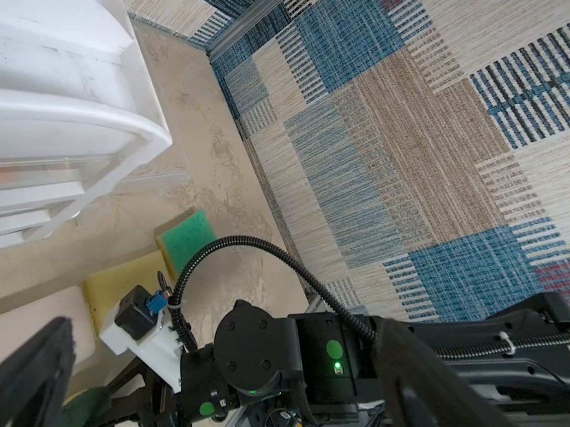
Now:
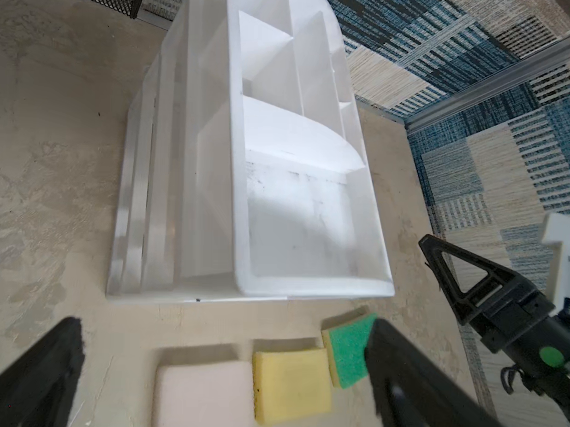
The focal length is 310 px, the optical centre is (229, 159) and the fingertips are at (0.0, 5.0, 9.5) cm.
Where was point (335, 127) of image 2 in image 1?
out of view
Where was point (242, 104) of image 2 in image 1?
out of view
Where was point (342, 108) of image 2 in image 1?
out of view
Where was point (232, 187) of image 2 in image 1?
out of view
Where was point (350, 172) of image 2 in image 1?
[122, 50]
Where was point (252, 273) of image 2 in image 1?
out of view
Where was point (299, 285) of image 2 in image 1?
[13, 99]
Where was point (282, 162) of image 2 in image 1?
[31, 36]
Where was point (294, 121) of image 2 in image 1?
out of view
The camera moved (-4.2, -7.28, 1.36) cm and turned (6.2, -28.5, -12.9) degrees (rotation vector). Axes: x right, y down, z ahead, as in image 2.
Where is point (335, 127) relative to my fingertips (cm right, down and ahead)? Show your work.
Same point in image 1: out of view, so can't triangulate
Depth ≈ 24.8 cm
Right of the camera ≈ 8.6 cm
Down from the camera ≈ -2.4 cm
Offset = (right, down, depth) − fingertips = (8.6, -2.4, 24.8) − (0.0, 5.0, 9.5) = (8.6, -7.4, 15.3) cm
Between the fingers? no
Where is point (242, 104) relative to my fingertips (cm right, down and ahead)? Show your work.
Same point in image 1: out of view, so can't triangulate
Depth ≈ 16.7 cm
Right of the camera ≈ 0.7 cm
Down from the camera ≈ -2.8 cm
Offset = (right, down, depth) − fingertips = (0.7, -2.8, 16.7) − (0.0, 5.0, 9.5) = (0.7, -7.8, 7.2) cm
Between the fingers? no
